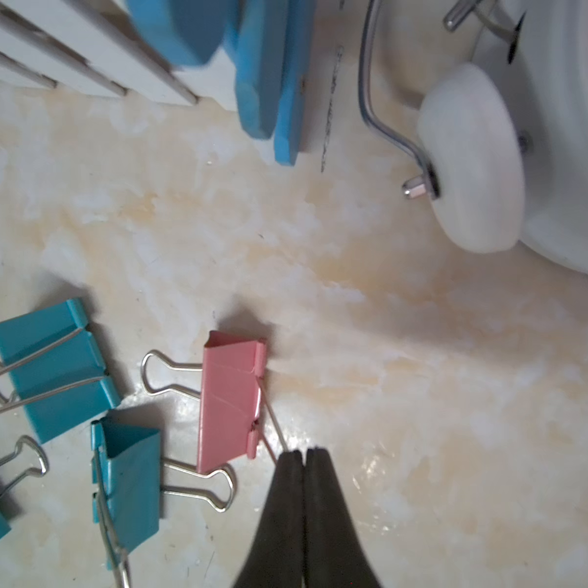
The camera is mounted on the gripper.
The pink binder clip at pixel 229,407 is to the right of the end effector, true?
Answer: Nope.
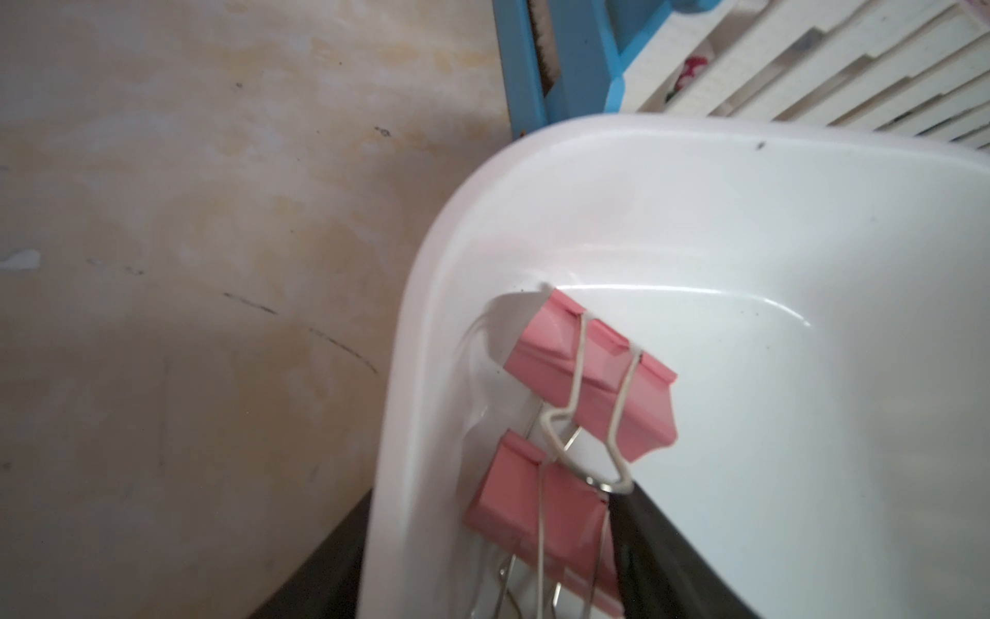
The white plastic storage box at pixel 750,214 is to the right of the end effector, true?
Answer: Yep.
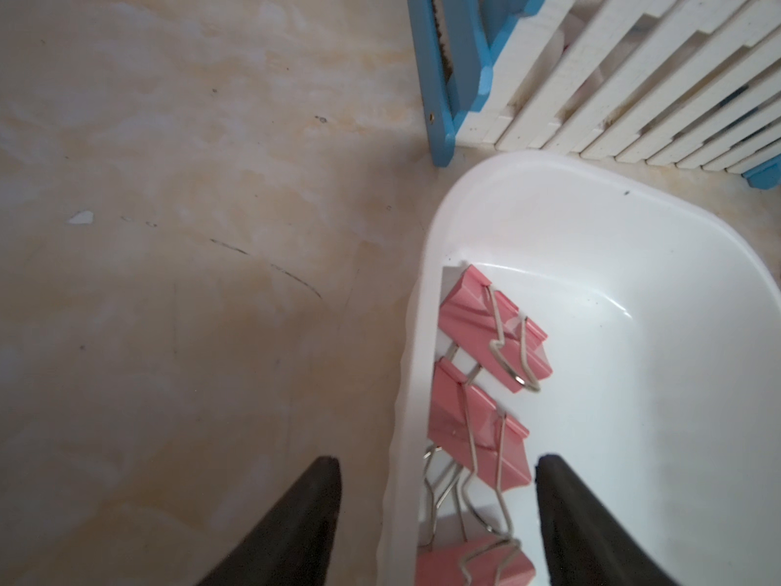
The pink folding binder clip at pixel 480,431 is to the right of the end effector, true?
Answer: Yep.
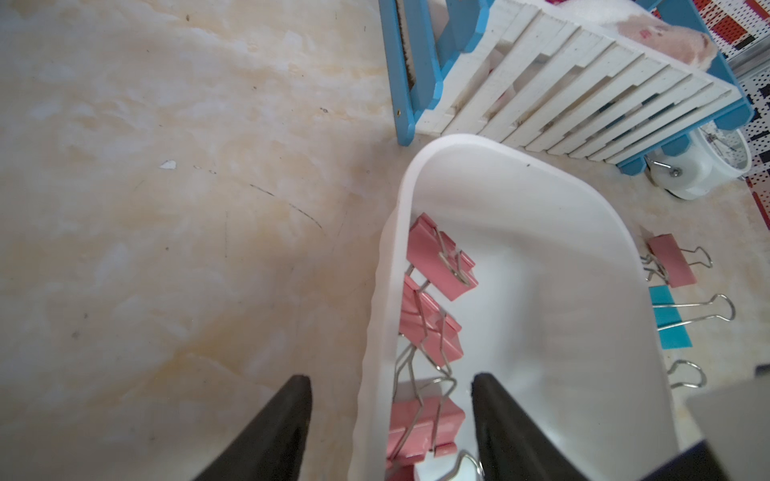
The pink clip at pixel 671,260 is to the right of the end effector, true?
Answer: Yep.
